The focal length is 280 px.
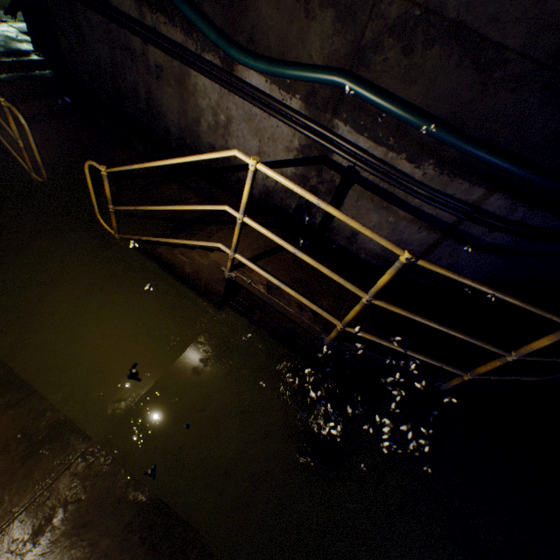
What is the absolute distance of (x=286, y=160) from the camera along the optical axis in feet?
11.2

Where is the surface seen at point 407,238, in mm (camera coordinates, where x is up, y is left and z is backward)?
(491, -1504, -3309)

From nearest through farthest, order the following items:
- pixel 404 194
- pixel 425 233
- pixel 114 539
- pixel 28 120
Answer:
pixel 114 539 → pixel 404 194 → pixel 425 233 → pixel 28 120

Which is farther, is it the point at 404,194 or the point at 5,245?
the point at 5,245

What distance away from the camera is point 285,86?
115 inches

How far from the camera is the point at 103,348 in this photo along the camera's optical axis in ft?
9.96

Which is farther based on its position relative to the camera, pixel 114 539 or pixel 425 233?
pixel 425 233

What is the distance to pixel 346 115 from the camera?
2791mm

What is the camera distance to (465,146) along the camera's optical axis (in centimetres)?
238

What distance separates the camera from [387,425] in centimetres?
96

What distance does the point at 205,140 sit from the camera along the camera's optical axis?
3.87 metres

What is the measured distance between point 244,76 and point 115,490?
13.6ft

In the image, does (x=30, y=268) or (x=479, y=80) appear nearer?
(x=479, y=80)

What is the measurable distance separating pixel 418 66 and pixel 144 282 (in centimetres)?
367

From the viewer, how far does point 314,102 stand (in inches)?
113

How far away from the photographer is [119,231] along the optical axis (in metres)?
3.88

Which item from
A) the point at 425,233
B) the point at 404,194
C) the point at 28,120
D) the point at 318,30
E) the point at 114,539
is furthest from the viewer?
the point at 28,120

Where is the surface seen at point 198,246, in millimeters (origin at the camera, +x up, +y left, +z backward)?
(414, 1005, -3439)

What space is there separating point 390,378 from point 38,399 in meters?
3.07

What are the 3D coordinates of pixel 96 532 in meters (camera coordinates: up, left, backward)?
(-1.90, 1.38, -2.11)

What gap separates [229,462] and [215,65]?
4.24 meters

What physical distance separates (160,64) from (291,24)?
1.92 meters

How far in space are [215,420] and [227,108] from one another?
3.59 m
